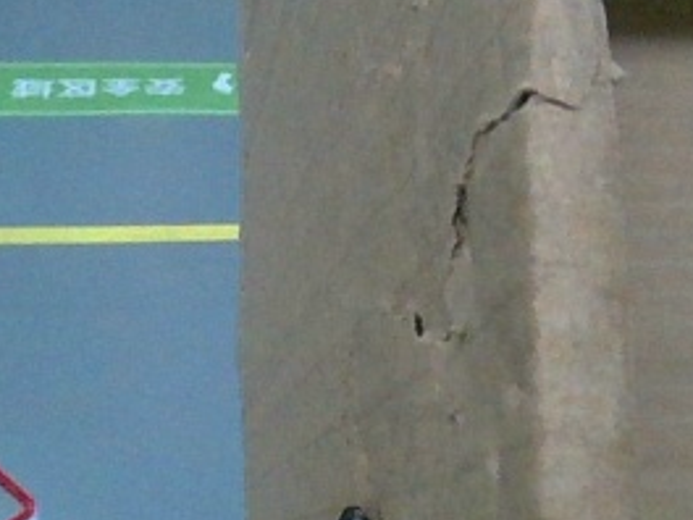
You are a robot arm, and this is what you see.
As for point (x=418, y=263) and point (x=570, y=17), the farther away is point (x=418, y=263).
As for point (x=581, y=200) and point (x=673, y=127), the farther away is point (x=673, y=127).
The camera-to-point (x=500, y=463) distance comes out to 64 millimetres.
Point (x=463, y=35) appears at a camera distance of 73 millimetres.
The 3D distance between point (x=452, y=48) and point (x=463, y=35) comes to 2 millimetres.
